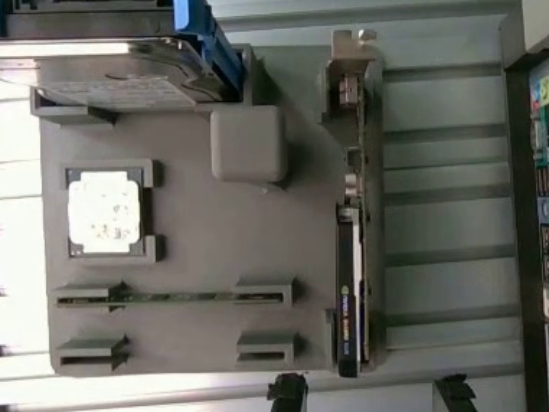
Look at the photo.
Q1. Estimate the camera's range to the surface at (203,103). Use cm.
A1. 33.2 cm

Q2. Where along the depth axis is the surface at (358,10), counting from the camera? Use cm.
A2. 36.5 cm

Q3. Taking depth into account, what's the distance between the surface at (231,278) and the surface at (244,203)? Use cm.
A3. 4.9 cm

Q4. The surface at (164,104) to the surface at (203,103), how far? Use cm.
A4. 2.4 cm

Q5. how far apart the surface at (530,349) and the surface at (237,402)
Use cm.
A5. 19.4 cm

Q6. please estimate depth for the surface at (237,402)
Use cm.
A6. 37.7 cm

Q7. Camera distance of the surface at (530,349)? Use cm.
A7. 34.0 cm

